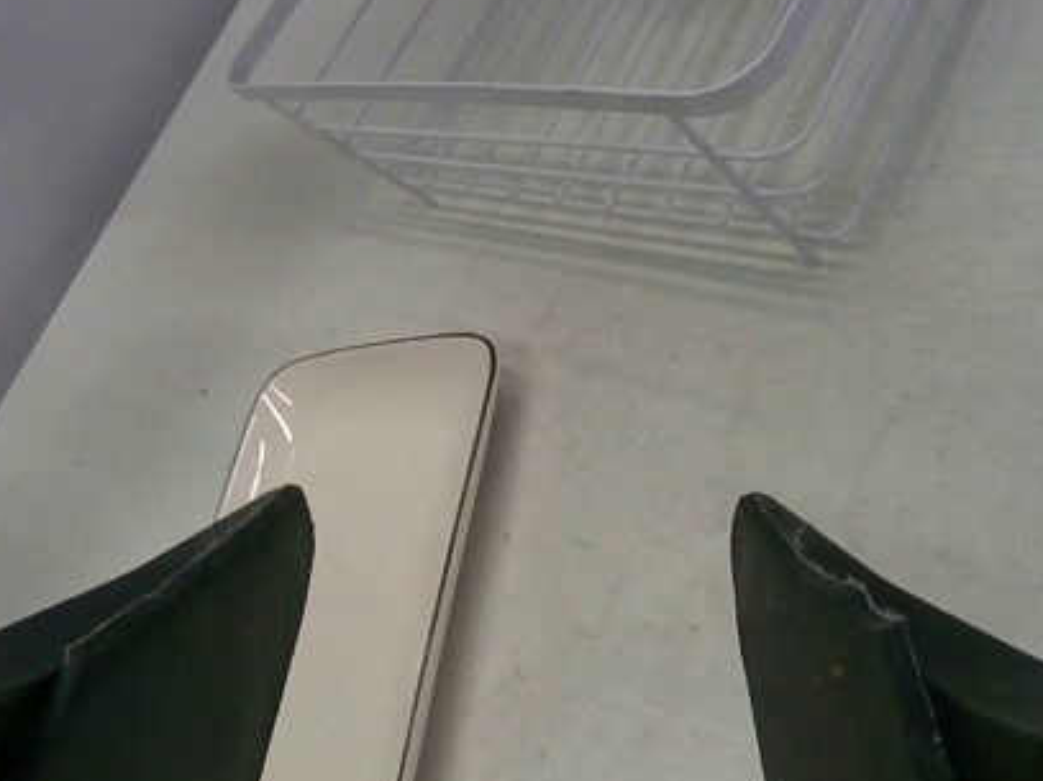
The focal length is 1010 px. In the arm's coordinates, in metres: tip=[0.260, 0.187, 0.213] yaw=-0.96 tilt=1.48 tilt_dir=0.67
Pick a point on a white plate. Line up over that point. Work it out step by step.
White plate: pixel (375, 428)
Spot straight below the gripper: (921, 776)
Gap right in the image ≈ -0.211 m
Gap up in the image ≈ 0.176 m
Image right, in the arm's axes = (cos(yaw), sin(yaw)) = (cos(-0.96), sin(-0.96)) = (0.574, -0.819)
Image up, in the arm's axes = (-sin(yaw), cos(yaw)) = (0.819, 0.574)
Move = gap right × image right + gap up × image up = -0.211 × (0.574, -0.819) + 0.176 × (0.819, 0.574) = (0.023, 0.274) m
Goal = tip + move = (0.260, 0.187) + (0.023, 0.274) = (0.283, 0.461) m
Distance to move = √(0.023² + 0.274²) = 0.275 m
Lined up already (within 0.02 m)? 0.275 ≥ 0.02, so no
